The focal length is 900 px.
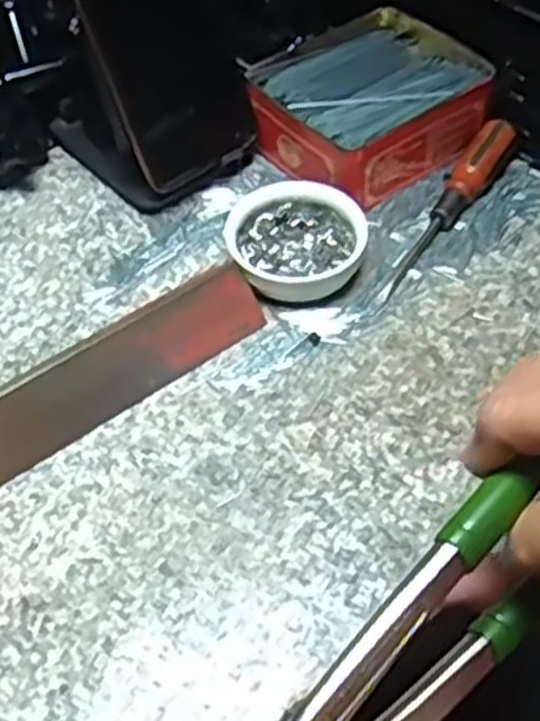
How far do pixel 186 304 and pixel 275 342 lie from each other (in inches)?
1.91

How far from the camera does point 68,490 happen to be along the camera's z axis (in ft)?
1.32

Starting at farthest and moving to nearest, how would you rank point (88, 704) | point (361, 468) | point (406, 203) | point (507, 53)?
point (507, 53) > point (406, 203) > point (361, 468) > point (88, 704)

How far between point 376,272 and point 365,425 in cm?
9.8

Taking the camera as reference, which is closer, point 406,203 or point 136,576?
point 136,576

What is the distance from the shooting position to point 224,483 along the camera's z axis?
403 millimetres

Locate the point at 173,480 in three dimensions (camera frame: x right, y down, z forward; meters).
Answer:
(-0.043, 0.053, 0.405)

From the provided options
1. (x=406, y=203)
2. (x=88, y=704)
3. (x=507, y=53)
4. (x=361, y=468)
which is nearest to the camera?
(x=88, y=704)

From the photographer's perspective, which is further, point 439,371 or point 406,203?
point 406,203

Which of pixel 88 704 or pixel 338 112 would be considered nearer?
pixel 88 704

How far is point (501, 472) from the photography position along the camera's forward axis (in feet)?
0.79

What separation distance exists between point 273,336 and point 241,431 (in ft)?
0.20

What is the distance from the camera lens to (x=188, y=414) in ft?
1.40

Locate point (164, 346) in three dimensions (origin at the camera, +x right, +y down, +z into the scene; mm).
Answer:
(-51, -7, 439)

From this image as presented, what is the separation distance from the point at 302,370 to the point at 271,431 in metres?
0.04

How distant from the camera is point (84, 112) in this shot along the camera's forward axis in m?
0.55

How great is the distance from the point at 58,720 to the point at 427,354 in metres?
0.23

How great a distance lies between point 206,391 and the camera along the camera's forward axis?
43.5cm

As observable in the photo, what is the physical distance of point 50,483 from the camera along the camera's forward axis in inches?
16.00

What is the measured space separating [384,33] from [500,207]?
0.486ft

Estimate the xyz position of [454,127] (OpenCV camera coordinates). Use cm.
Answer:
(10.7, -13.5, 51.9)

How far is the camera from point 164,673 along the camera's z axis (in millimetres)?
351

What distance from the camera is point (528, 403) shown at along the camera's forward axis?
8.87 inches
